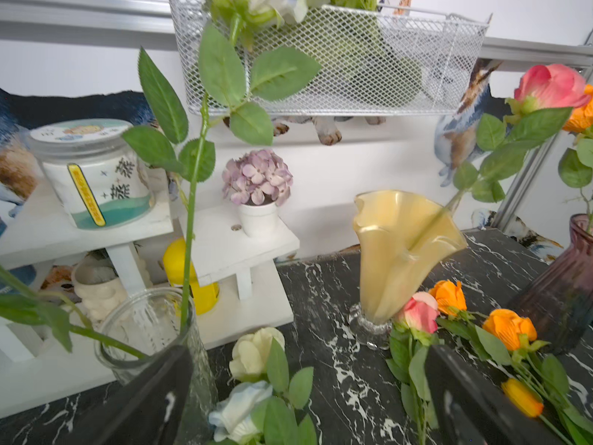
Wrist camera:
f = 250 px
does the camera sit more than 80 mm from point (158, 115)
yes

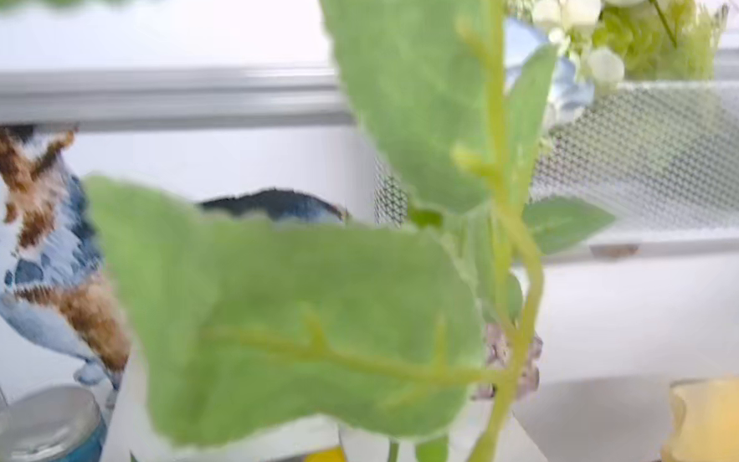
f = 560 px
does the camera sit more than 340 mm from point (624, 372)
yes

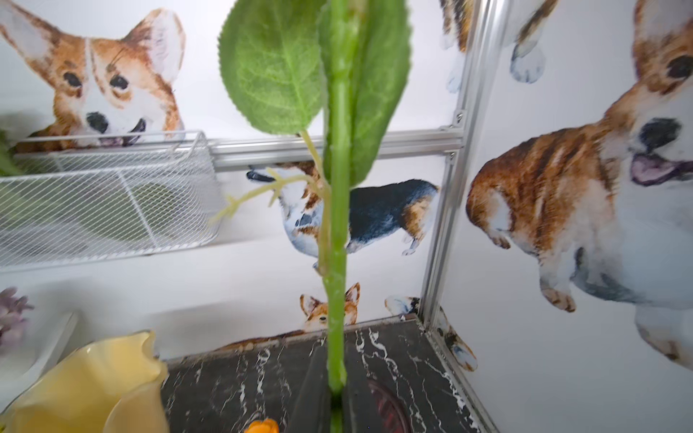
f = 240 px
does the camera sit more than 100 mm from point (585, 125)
yes

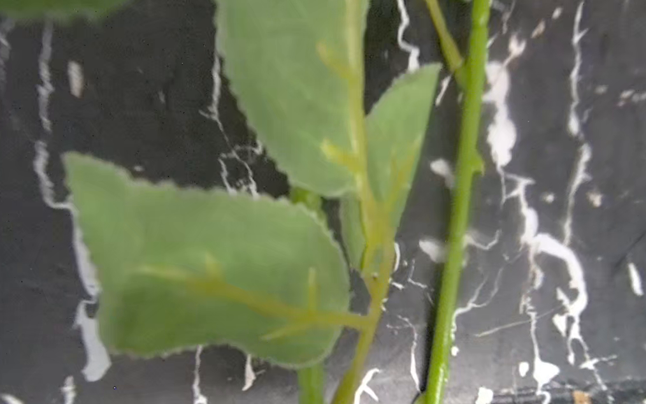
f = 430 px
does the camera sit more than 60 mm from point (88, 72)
yes

